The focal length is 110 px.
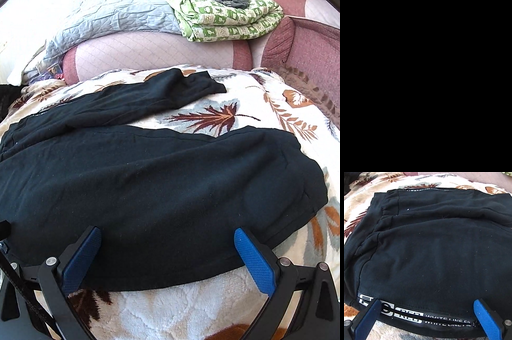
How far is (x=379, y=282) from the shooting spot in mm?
108

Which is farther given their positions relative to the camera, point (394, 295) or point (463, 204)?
point (463, 204)

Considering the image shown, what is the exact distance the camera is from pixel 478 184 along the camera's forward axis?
1.207 ft

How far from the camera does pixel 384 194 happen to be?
230mm

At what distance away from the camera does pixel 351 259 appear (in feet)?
0.406

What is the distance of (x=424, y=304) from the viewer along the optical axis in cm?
9.8

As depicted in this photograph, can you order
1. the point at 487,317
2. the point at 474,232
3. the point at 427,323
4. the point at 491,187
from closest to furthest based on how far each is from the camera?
the point at 487,317 → the point at 427,323 → the point at 474,232 → the point at 491,187

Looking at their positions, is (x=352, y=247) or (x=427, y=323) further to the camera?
(x=352, y=247)

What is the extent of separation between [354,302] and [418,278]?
8.1 cm

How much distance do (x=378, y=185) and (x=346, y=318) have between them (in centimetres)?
41.1

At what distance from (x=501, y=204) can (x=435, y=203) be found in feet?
0.665

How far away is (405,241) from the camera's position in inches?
5.55

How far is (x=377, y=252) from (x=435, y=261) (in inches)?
3.01

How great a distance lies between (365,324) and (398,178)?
542mm

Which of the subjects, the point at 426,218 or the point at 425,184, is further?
the point at 425,184

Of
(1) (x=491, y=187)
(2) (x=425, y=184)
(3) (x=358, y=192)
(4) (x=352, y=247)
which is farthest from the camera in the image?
(1) (x=491, y=187)

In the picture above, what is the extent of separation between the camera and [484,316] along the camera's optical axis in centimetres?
7.5

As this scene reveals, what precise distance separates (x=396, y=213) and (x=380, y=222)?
0.036 meters

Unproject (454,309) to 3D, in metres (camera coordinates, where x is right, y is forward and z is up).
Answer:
(0.026, 0.096, -0.053)

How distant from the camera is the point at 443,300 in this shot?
10.1 centimetres

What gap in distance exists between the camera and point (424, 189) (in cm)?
26.4

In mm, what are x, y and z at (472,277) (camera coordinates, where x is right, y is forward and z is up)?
(52, 117, -24)

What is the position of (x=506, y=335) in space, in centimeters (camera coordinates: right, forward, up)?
(5.1, 4.2, -4.9)
